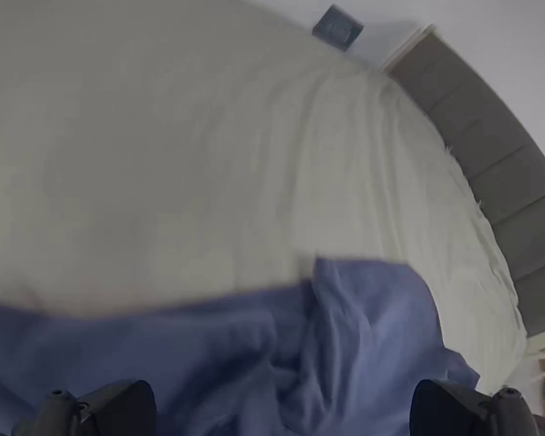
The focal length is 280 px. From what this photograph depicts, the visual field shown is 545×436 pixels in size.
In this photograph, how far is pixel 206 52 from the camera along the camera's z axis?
0.391 metres

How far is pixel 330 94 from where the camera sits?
0.545 meters

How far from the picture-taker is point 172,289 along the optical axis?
0.620 feet

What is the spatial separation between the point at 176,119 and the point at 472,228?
0.711 metres

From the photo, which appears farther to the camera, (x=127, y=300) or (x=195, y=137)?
(x=195, y=137)

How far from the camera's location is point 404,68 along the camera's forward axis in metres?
0.952

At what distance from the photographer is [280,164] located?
0.328 m

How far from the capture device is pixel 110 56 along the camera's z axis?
0.278 meters

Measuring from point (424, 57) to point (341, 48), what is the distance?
34.6 centimetres

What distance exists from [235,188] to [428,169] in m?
0.578

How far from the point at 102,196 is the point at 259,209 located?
14.5 cm

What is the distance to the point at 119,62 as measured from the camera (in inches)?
10.97

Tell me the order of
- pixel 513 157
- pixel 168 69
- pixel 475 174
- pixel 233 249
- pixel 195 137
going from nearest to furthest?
pixel 233 249
pixel 195 137
pixel 168 69
pixel 513 157
pixel 475 174

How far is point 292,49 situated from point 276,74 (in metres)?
0.235

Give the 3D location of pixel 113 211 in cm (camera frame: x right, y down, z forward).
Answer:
(-12.3, -0.9, 19.3)

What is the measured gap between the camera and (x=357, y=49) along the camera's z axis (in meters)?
1.046

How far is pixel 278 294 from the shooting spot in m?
0.224

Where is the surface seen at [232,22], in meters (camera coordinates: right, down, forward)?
(-0.096, -0.461, 0.546)

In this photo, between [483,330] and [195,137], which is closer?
[195,137]

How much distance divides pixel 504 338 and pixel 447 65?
92.1 centimetres

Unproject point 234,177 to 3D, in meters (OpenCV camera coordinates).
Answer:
(-0.038, -0.041, 0.278)

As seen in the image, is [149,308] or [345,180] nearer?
[149,308]

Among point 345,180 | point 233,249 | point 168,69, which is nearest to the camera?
point 233,249
